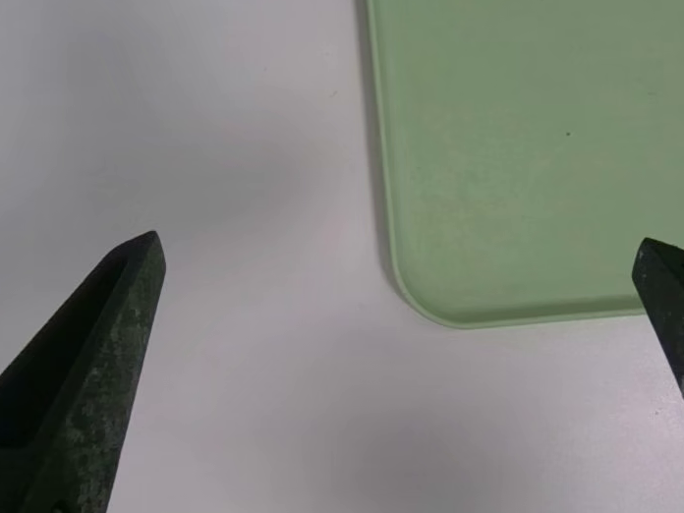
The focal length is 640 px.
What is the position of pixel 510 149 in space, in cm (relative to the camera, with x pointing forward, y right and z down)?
(30.4, 8.1, -5.1)

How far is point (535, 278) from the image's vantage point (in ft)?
0.998

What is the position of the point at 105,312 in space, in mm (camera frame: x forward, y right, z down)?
(96, -36, 8)

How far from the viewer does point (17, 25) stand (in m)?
0.331

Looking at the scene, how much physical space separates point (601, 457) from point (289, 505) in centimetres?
15.7

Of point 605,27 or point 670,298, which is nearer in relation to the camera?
point 670,298

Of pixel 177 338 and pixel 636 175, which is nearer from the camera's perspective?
pixel 636 175

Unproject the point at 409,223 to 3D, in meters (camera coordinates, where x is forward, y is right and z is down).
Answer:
(0.310, 0.033, -0.016)

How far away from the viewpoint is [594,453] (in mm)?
304

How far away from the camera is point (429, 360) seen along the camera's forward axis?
311mm

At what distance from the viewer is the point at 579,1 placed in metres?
0.299

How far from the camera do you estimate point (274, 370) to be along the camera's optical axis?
32.0 cm

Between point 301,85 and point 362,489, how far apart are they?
0.669ft

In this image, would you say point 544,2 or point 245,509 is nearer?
point 544,2

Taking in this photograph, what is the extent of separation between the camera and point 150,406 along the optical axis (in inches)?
12.86

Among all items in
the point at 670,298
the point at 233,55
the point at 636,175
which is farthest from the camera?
the point at 233,55

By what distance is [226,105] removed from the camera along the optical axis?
0.320m

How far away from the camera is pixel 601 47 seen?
29.9 cm

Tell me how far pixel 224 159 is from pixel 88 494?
25.0 centimetres

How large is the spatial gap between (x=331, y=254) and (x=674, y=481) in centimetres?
20.0

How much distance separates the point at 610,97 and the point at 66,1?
27.5cm

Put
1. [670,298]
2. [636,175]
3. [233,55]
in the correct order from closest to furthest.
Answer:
[670,298] → [636,175] → [233,55]

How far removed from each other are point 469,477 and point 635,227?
0.145 meters
